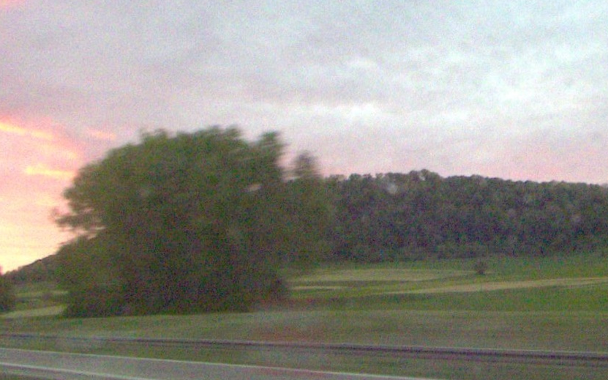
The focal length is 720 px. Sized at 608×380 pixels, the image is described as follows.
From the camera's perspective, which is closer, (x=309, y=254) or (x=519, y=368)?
(x=519, y=368)

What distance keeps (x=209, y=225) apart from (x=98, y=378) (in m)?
50.5

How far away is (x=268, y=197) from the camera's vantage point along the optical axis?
3023 inches

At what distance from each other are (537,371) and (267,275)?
190 feet

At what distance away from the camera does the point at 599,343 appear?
1926cm

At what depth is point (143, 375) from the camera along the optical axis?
19050 mm

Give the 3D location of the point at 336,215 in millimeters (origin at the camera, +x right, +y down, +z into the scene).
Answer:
(3563, 2520, 76700)

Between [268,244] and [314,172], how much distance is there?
10.8 m

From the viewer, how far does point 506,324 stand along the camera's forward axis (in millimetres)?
23505

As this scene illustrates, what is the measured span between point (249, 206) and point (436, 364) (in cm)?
5439

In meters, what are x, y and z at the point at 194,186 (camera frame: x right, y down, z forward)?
(-10.23, -0.14, 74.09)

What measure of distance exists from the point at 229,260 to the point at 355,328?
49129mm

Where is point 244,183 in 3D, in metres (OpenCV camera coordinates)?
(-5.57, -0.46, 74.08)

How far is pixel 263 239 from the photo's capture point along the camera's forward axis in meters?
79.3

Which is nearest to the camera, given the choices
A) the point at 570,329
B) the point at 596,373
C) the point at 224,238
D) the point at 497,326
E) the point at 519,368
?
the point at 596,373

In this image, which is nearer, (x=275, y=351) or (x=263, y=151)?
(x=275, y=351)

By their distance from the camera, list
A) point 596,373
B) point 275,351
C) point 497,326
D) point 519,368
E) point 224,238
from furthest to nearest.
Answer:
point 224,238 > point 497,326 > point 519,368 > point 596,373 > point 275,351

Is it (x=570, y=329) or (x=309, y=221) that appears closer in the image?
(x=570, y=329)

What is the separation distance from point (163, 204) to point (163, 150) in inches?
301

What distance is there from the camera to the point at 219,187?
70.7 metres

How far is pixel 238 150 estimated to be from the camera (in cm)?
7904

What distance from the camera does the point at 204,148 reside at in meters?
81.4

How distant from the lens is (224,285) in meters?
80.6
